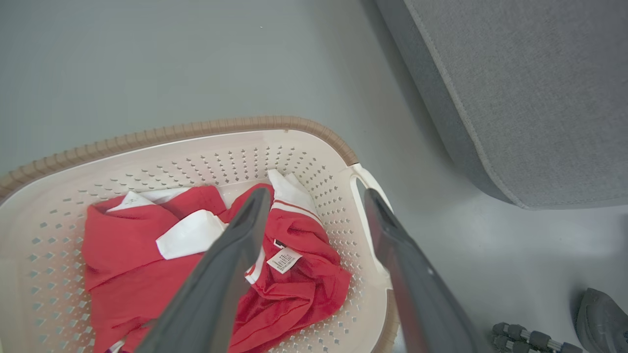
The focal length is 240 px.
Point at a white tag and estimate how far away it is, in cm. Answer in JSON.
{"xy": [282, 261], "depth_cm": 26.3}
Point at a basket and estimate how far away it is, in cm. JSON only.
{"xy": [221, 153], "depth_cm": 25.3}
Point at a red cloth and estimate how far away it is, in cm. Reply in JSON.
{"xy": [134, 280], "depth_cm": 23.6}
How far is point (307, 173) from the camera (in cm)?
29.3
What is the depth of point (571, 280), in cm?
53.1
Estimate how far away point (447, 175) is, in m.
0.47
